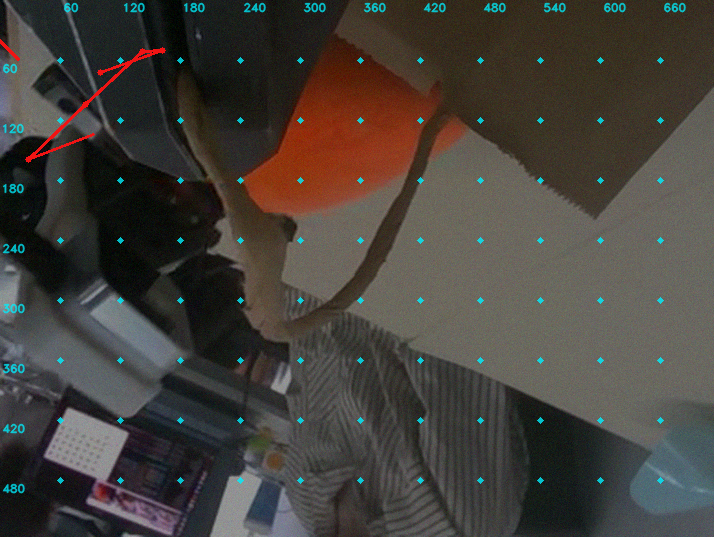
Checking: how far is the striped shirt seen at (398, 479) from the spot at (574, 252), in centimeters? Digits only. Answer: 50.6
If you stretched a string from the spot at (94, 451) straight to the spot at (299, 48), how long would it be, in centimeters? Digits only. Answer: 126.1
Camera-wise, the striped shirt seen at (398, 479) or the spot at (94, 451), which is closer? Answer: striped shirt seen at (398, 479)
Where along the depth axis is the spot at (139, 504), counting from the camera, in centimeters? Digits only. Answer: 122.7
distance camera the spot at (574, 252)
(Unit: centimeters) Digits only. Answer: 50.4
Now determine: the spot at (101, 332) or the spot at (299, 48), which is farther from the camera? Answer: spot at (101, 332)
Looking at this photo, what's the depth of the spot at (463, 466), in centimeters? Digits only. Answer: 87.2
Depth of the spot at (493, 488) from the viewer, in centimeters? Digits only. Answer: 87.0
